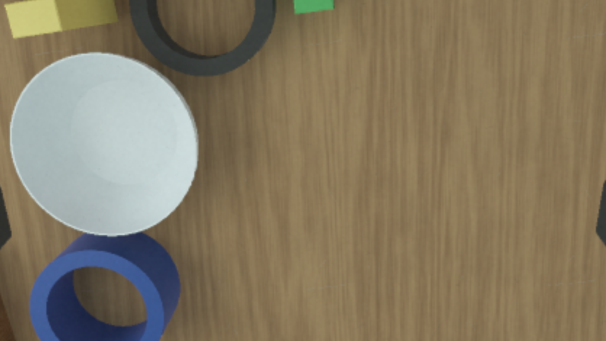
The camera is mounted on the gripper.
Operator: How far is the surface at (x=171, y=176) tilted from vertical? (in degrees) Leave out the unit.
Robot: 44
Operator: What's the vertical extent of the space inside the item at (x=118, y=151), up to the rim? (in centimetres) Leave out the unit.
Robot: 4.4
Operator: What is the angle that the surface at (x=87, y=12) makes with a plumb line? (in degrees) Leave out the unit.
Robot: 0
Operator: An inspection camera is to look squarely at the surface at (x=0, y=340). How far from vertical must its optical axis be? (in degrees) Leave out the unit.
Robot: 90
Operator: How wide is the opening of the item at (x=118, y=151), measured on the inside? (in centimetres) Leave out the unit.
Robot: 13.0
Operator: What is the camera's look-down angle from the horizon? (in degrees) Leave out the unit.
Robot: 73
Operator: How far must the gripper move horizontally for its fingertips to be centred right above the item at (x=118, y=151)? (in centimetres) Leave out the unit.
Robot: 17.7
